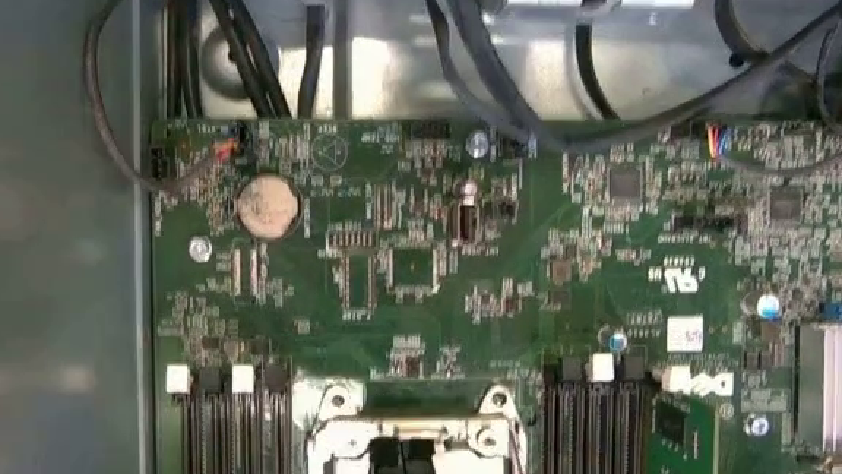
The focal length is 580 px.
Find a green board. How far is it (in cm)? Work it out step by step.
Pixel: (430, 268)
Endpoints: (156, 328), (796, 345)
Span in pixels = sqrt((796 - 156)^2 + (345 - 328)^2) = 640 px
Actual span ≈ 22.4 cm
Depth = focal length * actual span / span in pixels = 580 * 22.4 / 640 = 20.3 cm
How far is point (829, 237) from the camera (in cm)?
20.3
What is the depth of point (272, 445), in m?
0.20
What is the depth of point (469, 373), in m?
0.20
